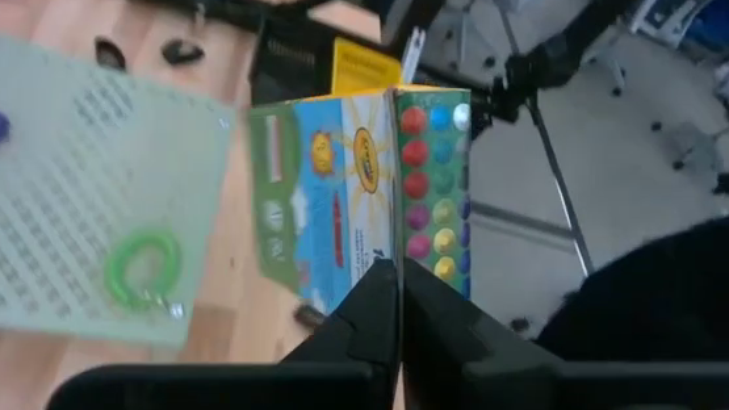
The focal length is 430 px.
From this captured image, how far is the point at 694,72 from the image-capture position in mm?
4239

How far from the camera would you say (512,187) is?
218.7 centimetres

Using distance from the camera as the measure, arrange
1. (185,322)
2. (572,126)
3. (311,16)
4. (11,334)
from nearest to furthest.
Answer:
(185,322) → (11,334) → (311,16) → (572,126)

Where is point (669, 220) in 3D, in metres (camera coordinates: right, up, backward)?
(1.909, -0.094, -2.666)

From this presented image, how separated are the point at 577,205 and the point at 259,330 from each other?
7.532 feet

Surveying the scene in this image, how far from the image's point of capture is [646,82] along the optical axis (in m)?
3.611

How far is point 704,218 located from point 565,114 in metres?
1.178

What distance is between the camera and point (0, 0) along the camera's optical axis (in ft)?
1.646

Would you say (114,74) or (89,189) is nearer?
(89,189)

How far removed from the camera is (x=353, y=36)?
731 millimetres

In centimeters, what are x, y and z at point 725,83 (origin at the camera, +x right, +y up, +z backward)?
(241.0, 81.2, -283.5)

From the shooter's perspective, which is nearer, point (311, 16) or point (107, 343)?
point (107, 343)

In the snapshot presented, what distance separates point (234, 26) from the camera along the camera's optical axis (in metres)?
0.654

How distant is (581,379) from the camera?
0.116ft

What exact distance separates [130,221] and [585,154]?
9.392ft

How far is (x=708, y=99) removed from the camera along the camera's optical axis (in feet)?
13.108

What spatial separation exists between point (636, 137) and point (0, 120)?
3.644 meters

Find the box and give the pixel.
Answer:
[363, 199]
